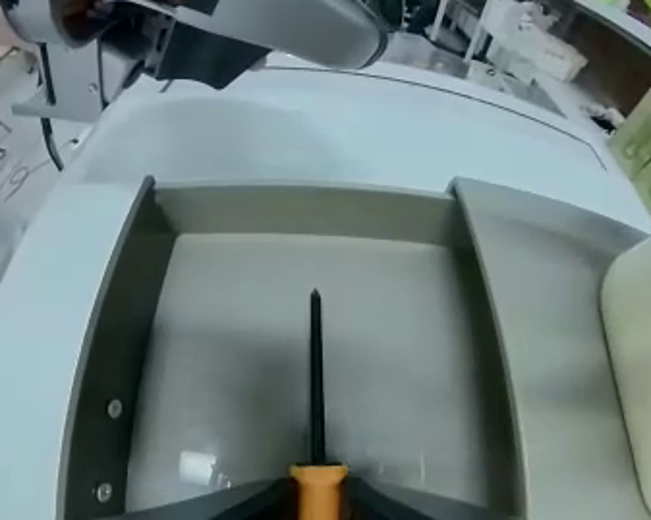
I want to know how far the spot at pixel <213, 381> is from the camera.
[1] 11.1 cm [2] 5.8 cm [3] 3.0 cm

[1] 11.1 cm

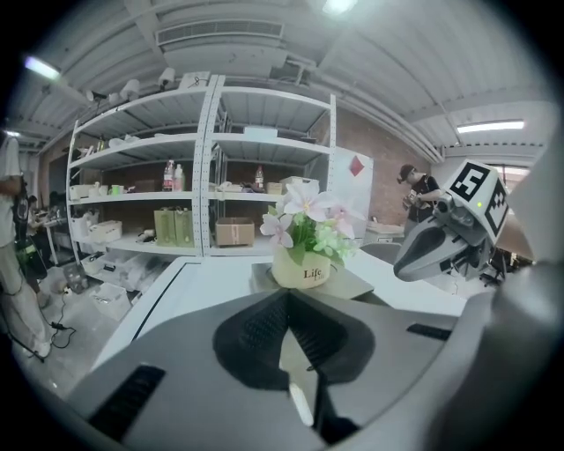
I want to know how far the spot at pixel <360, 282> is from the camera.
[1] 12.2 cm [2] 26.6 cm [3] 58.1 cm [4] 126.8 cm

[2] 26.6 cm

